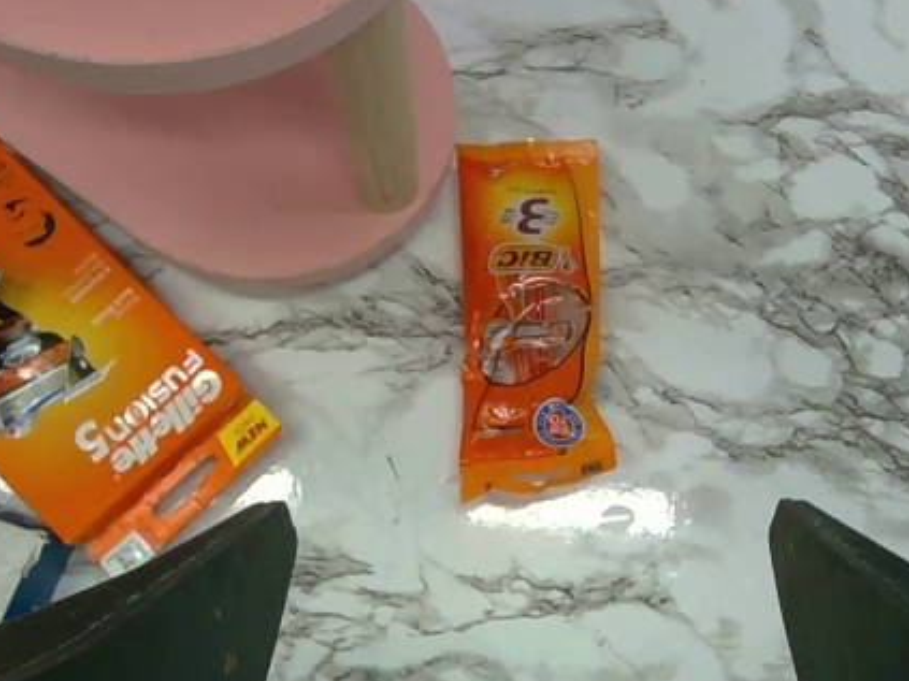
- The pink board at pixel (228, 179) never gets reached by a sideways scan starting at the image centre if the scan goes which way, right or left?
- Right.
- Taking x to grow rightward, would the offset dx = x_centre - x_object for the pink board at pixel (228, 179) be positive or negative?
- Positive.
